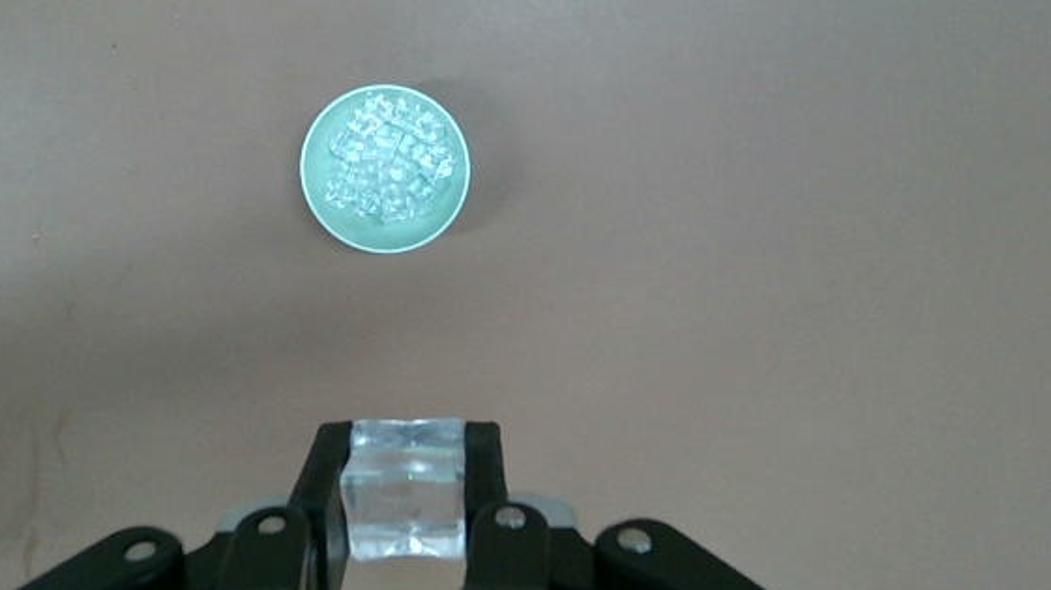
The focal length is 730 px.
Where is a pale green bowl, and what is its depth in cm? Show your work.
Location: (384, 171)
Opposite edges: (300, 168), (469, 168)
Span in pixels = 469 − 300 = 169 px
True span ≈ 13.5 cm
Distance = focal length × true span ÷ span in pixels = 730 × 13.5 ÷ 169 = 58.3 cm
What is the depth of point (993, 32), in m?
0.606
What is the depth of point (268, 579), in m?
0.101
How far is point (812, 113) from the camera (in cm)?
61.7
